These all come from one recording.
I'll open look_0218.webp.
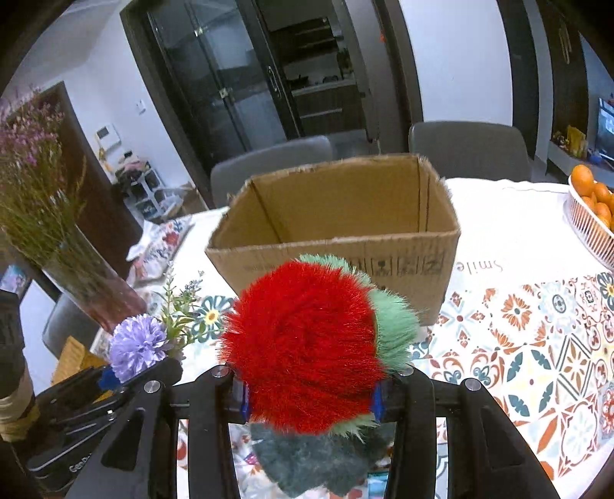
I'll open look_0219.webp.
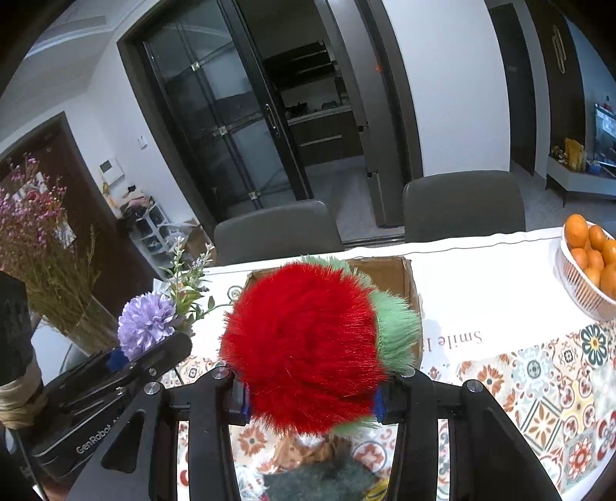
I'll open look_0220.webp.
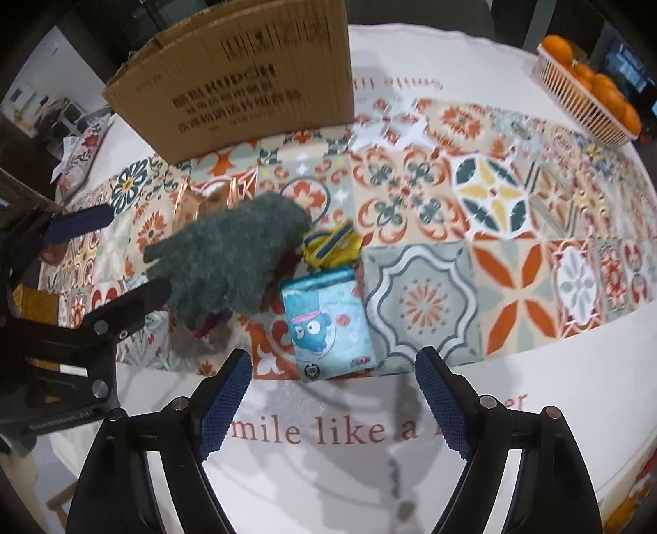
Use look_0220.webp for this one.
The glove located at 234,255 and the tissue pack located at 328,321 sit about 3.0 in from each other.
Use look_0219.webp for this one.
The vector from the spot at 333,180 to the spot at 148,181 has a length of 81.7 in.
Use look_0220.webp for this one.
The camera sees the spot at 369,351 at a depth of 6.2 in.
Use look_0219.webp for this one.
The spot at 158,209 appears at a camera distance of 61.6 in.
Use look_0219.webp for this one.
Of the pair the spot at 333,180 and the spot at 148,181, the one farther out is the spot at 333,180.
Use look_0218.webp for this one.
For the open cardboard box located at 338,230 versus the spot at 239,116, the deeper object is the spot at 239,116.
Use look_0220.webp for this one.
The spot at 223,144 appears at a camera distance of 9.3 in.
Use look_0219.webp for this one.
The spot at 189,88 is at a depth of 41.0 in.
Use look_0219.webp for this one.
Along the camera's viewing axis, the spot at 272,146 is 51.8 in out.
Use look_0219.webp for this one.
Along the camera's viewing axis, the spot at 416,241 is 21.6 in out.
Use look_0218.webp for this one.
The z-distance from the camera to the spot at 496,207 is 13.8 in.
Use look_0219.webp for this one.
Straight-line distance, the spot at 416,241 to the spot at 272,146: 44.7 in.
